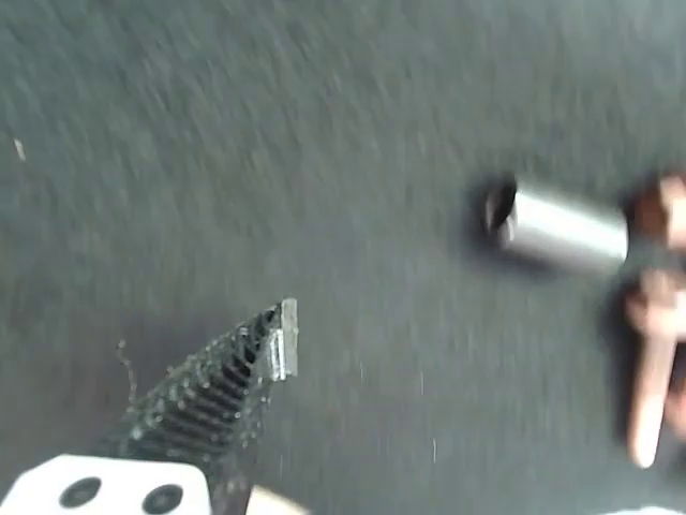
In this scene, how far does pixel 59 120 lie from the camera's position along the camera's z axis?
126 millimetres

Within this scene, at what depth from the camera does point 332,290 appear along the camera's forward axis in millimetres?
147

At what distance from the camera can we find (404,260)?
143 millimetres

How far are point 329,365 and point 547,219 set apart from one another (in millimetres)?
79

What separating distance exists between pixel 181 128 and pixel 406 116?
0.058 metres

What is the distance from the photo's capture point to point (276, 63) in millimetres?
121

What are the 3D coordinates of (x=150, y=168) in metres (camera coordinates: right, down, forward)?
(-0.049, -0.022, 0.131)

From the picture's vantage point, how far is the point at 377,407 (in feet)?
0.543

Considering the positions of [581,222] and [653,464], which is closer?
[581,222]

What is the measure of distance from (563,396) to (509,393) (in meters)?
0.018

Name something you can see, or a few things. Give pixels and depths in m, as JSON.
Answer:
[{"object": "lone sleeve", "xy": [563, 225], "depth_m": 0.123}]

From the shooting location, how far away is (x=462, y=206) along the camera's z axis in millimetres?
137

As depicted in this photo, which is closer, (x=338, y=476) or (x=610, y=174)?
(x=610, y=174)

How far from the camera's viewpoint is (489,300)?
0.489 feet

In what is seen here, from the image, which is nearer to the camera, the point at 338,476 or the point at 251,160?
the point at 251,160

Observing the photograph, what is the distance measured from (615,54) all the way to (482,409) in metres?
0.114

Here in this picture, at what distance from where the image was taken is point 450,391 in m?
0.163

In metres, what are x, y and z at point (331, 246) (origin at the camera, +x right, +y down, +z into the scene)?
(0.000, -0.001, 0.141)
